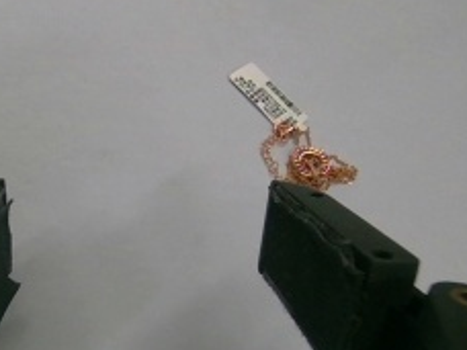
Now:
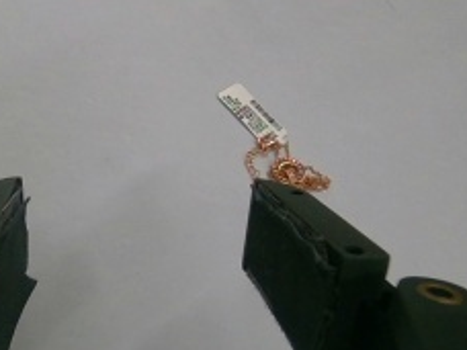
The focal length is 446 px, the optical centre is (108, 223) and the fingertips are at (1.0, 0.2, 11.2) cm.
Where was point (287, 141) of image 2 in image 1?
[308, 127]
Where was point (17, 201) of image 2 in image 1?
out of view
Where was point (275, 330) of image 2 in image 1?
[295, 334]
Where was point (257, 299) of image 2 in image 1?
[274, 302]
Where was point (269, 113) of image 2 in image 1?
[287, 96]
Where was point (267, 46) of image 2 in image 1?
[283, 21]
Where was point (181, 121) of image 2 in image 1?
[188, 107]
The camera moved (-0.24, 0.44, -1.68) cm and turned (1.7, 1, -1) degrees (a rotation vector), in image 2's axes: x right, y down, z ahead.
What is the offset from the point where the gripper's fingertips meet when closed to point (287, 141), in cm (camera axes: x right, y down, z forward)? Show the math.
Same point in image 1: (308, 127)
Lens distortion: small
Corrected for the turn = (308, 127) rotated by (-1.7, -1, 1) degrees = (299, 145)
Shift in x = 299 - 287 = 12 px
Pixels from centre = 299 - 108 = 191 px
Depth = (focal length × move right - pixels from centre × move ahead) / shift = (446 × (-0.24) - 191 × (-1.68)) / 12 = (-107.04 - (-320.88)) / 12 = 213.84 / 12 = 17.8 cm
Right of the camera = (x - centre x) × depth / focal length = (287 - 108) × 17.8 / 446 = 7.1 cm
Down from the camera = (y - centre y) × depth / focal length = (141 - 223) × 17.8 / 446 = -3.3 cm
From the fingertips = (right, down, depth) - fingertips = (7.1, -3.3, 17.8) - (1.0, 0.2, 11.2) = (6.1, -3.5, 6.6) cm
Between the fingers? no
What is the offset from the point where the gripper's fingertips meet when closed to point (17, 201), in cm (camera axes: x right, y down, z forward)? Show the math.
Same point in image 1: out of view, so can't triangulate
Estimated depth ≈ 10.2 cm
Right of the camera = (x - centre x) × depth / focal length = (17 - 108) × 10.2 / 446 = -2.1 cm
Down from the camera = (y - centre y) × depth / focal length = (201 - 223) × 10.2 / 446 = -0.5 cm
From the fingertips = (right, down, depth) - fingertips = (-2.1, -0.5, 10.2) - (1.0, 0.2, 11.2) = (-3.1, -0.7, -1.0) cm
Between the fingers? maybe
